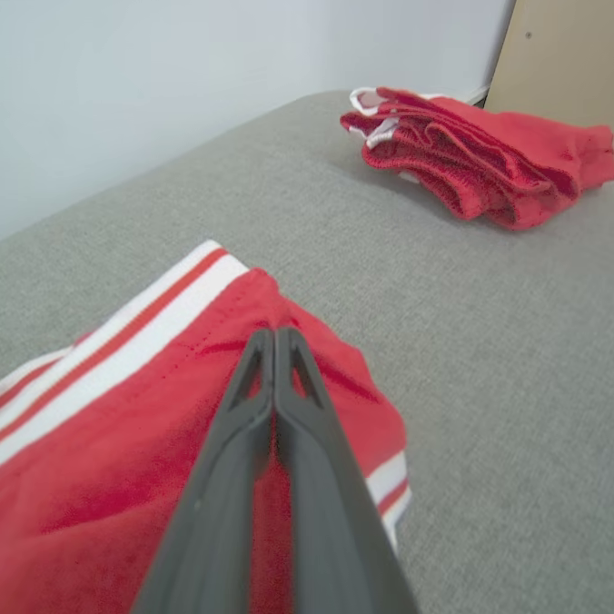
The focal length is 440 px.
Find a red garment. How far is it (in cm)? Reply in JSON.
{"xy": [507, 163], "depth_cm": 25.4}
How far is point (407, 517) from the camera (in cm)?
16.1
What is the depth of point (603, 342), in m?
0.223
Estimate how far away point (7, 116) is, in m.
0.383
